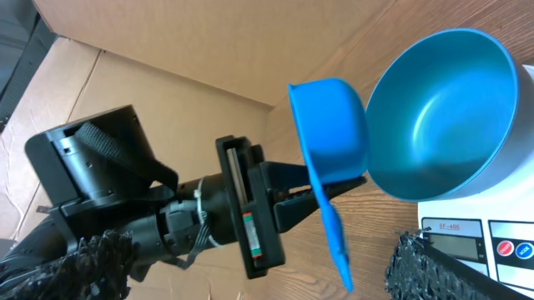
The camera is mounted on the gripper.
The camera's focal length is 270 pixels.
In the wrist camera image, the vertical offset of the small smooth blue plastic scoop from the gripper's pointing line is 1.5 centimetres up.
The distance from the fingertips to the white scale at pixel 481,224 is 27.3 centimetres.
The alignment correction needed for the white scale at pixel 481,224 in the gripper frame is 21.1 centimetres to the right and 10.5 centimetres down.
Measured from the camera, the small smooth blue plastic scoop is 18.5 centimetres away.
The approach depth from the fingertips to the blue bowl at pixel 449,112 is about 21.9 centimetres.
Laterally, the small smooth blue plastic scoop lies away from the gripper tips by 4.3 centimetres to the right.
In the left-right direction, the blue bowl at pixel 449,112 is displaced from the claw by 20.5 centimetres to the right.
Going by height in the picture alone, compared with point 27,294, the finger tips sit higher.
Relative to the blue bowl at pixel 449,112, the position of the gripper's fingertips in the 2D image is lower.
